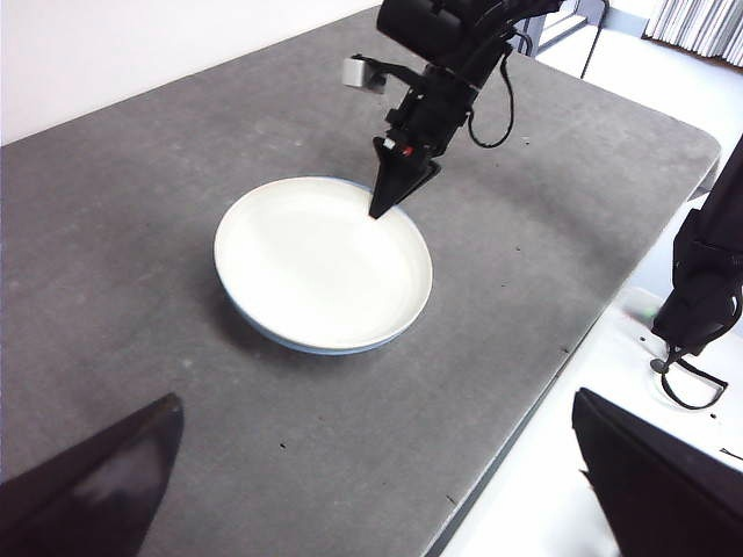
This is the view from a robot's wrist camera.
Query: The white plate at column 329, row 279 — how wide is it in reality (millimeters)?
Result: 218
